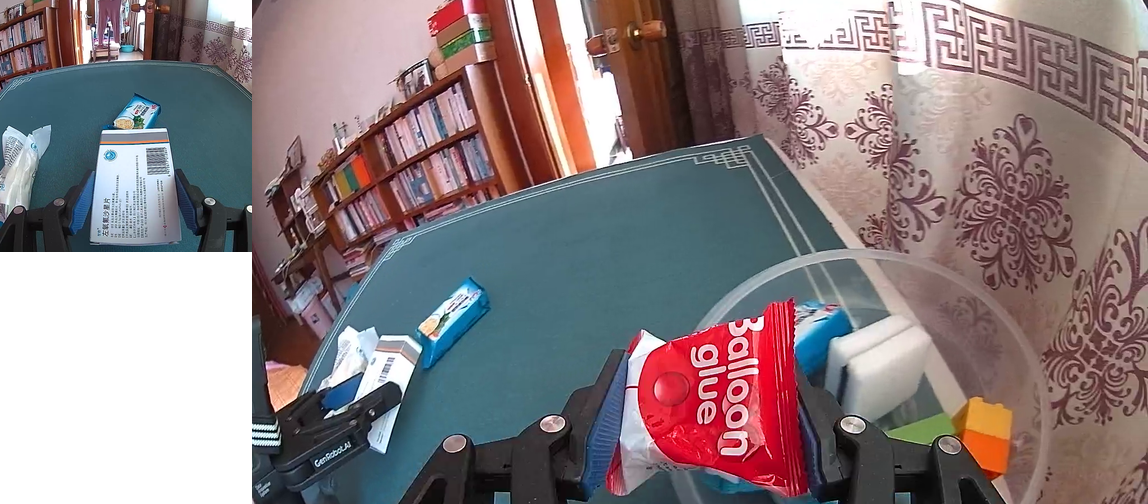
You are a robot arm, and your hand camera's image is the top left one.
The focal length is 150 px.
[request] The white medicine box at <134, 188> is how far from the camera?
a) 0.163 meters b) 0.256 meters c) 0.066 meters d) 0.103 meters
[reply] d) 0.103 meters
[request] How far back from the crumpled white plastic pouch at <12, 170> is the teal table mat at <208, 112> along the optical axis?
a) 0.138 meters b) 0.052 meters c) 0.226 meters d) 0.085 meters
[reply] a) 0.138 meters
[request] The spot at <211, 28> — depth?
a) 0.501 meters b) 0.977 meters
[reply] a) 0.501 meters
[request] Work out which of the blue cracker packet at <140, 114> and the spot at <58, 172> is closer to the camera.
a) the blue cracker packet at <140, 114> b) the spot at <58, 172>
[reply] b) the spot at <58, 172>
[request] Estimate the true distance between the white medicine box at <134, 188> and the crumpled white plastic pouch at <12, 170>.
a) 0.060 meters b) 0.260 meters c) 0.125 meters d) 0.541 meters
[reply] c) 0.125 meters
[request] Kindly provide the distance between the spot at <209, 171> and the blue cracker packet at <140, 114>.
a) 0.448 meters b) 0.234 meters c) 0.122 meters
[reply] c) 0.122 meters
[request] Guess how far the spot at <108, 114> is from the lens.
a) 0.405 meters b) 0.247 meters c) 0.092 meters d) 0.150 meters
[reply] b) 0.247 meters
